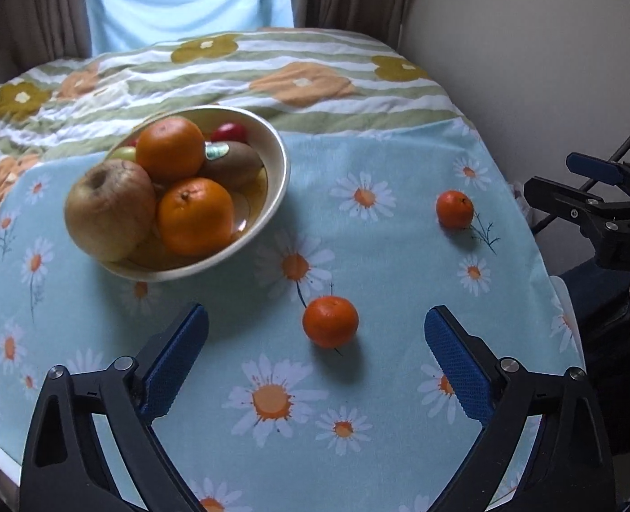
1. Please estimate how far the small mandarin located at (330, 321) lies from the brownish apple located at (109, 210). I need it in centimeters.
My estimate is 15.1 centimeters.
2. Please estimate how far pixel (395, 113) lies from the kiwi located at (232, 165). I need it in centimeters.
My estimate is 54.9 centimeters.
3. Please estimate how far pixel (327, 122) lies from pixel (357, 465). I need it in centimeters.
My estimate is 62.4 centimeters.
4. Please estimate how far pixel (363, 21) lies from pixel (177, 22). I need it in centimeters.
My estimate is 94.9 centimeters.
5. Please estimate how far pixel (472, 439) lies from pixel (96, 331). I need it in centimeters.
My estimate is 30.8 centimeters.
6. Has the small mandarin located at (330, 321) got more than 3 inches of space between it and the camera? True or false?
true
